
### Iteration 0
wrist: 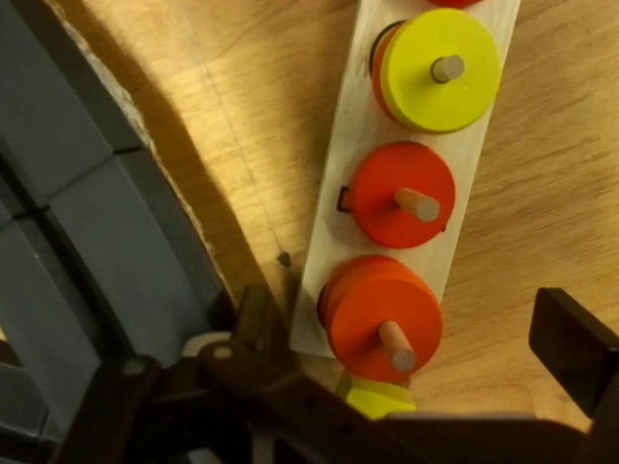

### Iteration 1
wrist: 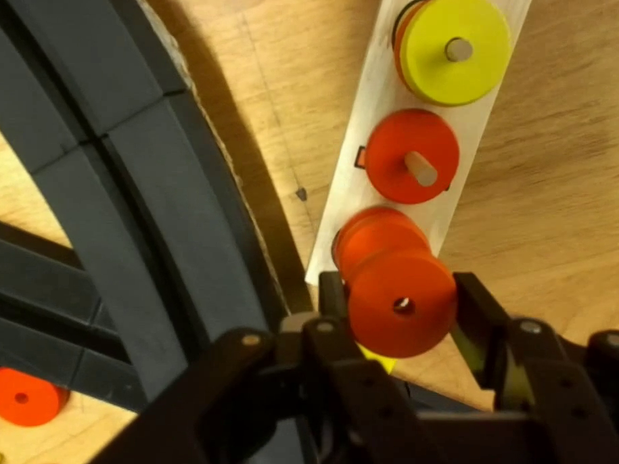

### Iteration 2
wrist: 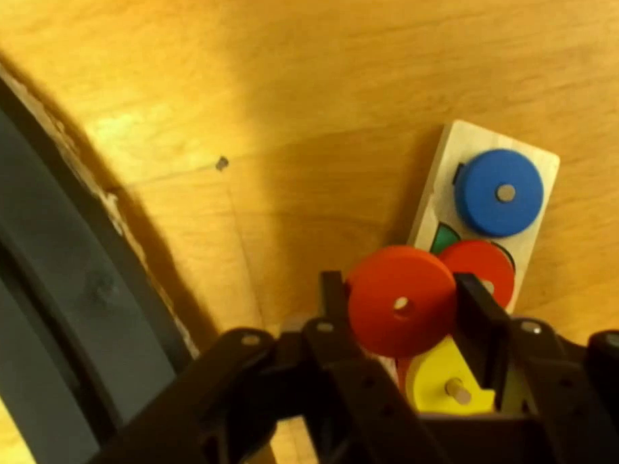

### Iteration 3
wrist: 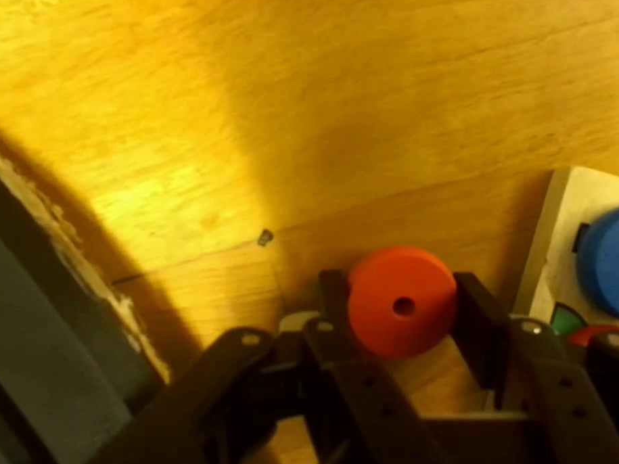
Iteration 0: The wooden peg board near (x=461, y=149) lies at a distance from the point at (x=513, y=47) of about 4.5 centimetres.
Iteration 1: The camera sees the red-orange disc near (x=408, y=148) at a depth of 19.2 centimetres.
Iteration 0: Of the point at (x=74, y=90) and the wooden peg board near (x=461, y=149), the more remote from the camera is the wooden peg board near (x=461, y=149).
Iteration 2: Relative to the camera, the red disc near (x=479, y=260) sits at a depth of 20.8 centimetres.
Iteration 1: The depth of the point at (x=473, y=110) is 19.8 centimetres.
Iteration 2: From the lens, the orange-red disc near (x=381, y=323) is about 15.9 centimetres away.
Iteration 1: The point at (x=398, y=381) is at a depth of 25.4 centimetres.
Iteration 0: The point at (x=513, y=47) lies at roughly 18.4 centimetres from the camera.
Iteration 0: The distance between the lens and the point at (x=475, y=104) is 15.4 centimetres.
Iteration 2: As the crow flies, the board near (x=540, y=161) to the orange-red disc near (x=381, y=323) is 11.6 centimetres.
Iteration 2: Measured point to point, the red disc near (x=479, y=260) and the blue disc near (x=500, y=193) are 2.9 centimetres apart.
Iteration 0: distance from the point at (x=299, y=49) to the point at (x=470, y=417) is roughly 13.6 centimetres
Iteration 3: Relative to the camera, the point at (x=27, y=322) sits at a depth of 12.6 centimetres.
